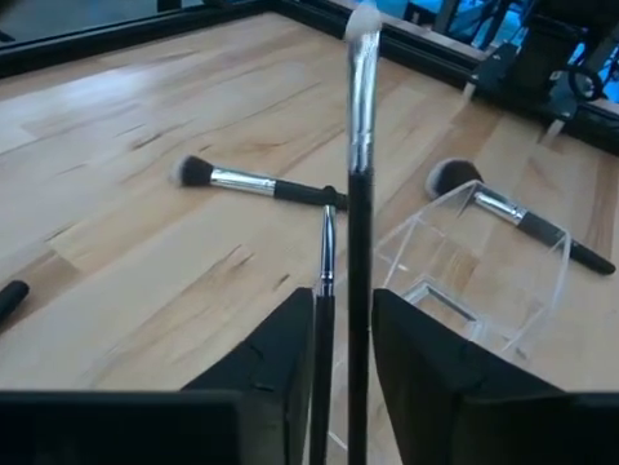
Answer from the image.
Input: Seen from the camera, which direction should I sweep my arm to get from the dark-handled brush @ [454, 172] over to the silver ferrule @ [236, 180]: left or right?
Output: Left.
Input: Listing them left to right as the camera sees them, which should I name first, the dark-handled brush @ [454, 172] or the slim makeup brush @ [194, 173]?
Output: The slim makeup brush.
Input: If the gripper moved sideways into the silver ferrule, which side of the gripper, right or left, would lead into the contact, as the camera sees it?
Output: Left.
